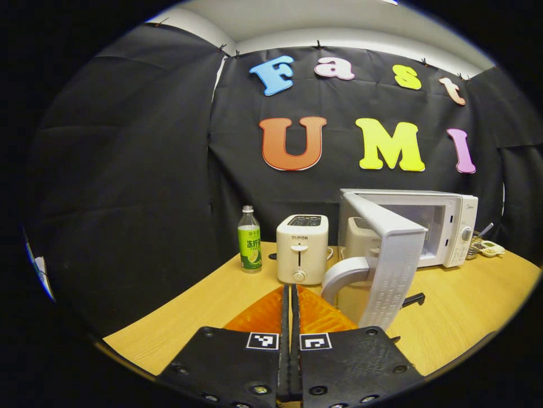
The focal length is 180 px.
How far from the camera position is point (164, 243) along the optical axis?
62.7cm

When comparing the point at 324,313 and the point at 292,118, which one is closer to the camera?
the point at 324,313

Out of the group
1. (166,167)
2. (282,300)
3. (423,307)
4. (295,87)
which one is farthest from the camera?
(295,87)

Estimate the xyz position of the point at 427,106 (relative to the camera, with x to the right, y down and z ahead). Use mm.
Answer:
(804, -615, 546)

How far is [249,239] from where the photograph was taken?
46.2 centimetres

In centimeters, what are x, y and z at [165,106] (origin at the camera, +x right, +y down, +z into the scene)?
(-48.2, -47.3, 57.9)

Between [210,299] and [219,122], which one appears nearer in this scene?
[210,299]

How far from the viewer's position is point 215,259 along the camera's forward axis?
818 millimetres

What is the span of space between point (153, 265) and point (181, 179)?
418 millimetres

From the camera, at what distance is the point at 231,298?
0.349m

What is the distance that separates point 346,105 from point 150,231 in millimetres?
1056

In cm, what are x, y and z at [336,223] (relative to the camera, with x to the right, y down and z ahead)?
(27.5, 9.4, 72.4)

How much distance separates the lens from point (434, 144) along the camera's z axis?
0.567 meters

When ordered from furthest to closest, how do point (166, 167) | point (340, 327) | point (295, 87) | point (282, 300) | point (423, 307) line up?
1. point (295, 87)
2. point (166, 167)
3. point (423, 307)
4. point (282, 300)
5. point (340, 327)

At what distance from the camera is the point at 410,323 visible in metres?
0.181

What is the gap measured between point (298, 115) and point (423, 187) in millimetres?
705

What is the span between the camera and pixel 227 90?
786 mm

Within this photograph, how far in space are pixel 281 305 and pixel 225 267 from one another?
0.450 meters

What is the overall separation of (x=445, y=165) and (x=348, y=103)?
0.599 meters

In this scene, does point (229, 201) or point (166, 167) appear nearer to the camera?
point (166, 167)

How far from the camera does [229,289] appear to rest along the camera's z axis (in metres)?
0.385

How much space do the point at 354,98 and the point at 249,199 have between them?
76.0 cm

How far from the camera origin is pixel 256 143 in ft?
2.575
